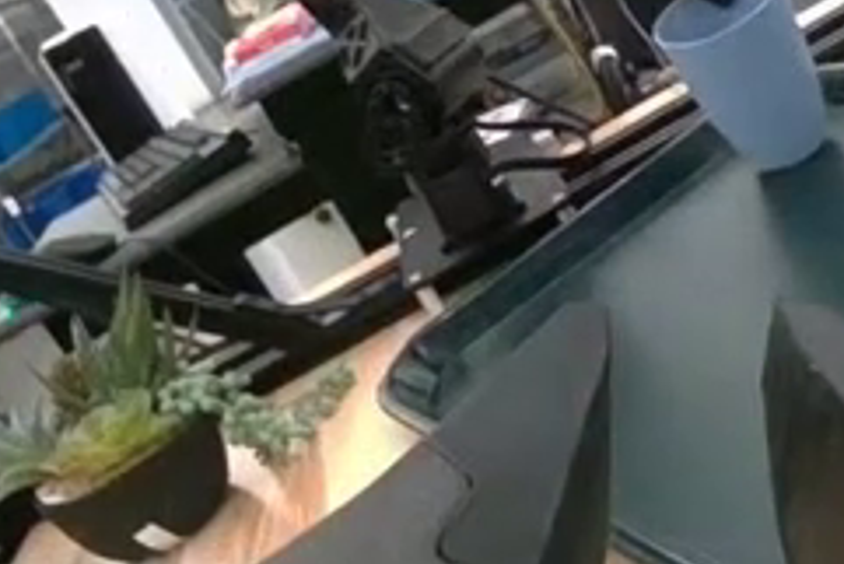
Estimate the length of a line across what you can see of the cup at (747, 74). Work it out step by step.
Physical size ≈ 7.2 cm
Edge pixels: (694, 100), (808, 47)
Size in the image = √((808 − 694)² + (100 − 47)²) = 126 px
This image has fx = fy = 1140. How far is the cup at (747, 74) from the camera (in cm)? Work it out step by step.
Distance = focal length × physical size / size in the image = 1140 × 7.2 / 126 = 65.1 cm
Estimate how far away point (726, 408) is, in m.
0.480
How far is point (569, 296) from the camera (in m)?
0.650
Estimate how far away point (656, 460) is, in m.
0.468
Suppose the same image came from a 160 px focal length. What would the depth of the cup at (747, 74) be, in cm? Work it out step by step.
Distance = focal length × physical size / size in the image = 160 × 7.2 / 126 = 9.1 cm
